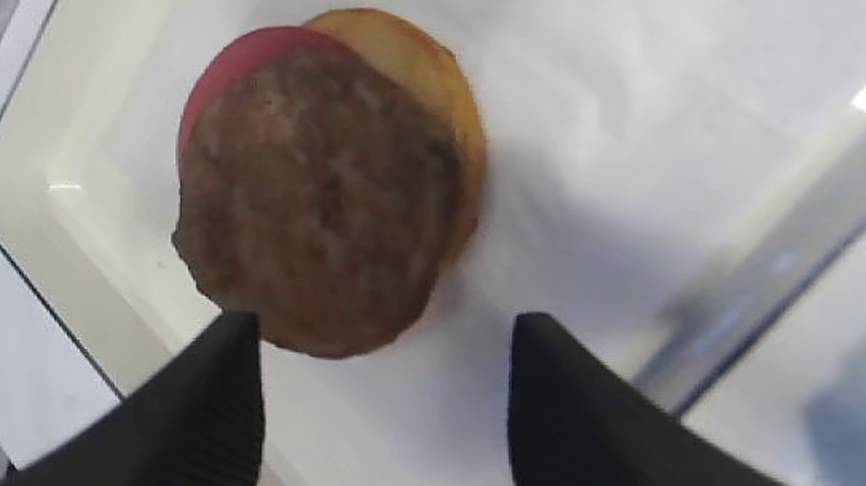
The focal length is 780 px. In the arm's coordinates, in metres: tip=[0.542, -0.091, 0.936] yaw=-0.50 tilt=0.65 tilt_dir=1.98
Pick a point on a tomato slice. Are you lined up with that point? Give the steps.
Tomato slice: at (238, 74)
Going straight down, the gripper lands at: (592, 283)
Gap right in the picture ≈ -0.101 m
Gap up in the picture ≈ 0.061 m
Picture right, in the arm's axes = (cos(yaw), sin(yaw)) = (cos(-0.50), sin(-0.50)) = (0.878, -0.479)
Picture up, in the arm's axes = (-sin(yaw), cos(yaw)) = (0.479, 0.878)
Move = gap right * picture right + gap up * picture up = -0.101 * (0.878, -0.479) + 0.061 * (0.479, 0.878) = (-0.059, 0.102) m
New position = tip + move = (0.542, -0.091) + (-0.059, 0.102) = (0.483, 0.011) m
Length of the move = sqrt((-0.059)^2 + 0.102^2) = 0.118 m
Lined up (within 0.02 m)? 0.118 >= 0.02, so no
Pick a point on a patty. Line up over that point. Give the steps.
Patty: at (314, 201)
Going straight down, the gripper lands at: (592, 283)
Gap right in the picture ≈ -0.066 m
Gap up in the picture ≈ 0.022 m
Picture right, in the arm's axes = (cos(yaw), sin(yaw)) = (cos(-0.50), sin(-0.50)) = (0.878, -0.479)
Picture up, in the arm's axes = (-sin(yaw), cos(yaw)) = (0.479, 0.878)
Move = gap right * picture right + gap up * picture up = -0.066 * (0.878, -0.479) + 0.022 * (0.479, 0.878) = (-0.047, 0.051) m
New position = tip + move = (0.542, -0.091) + (-0.047, 0.051) = (0.495, -0.040) m
Length of the move = sqrt((-0.047)^2 + 0.051^2) = 0.069 m
Lined up before moving (within 0.02 m)? 0.069 >= 0.02, so no
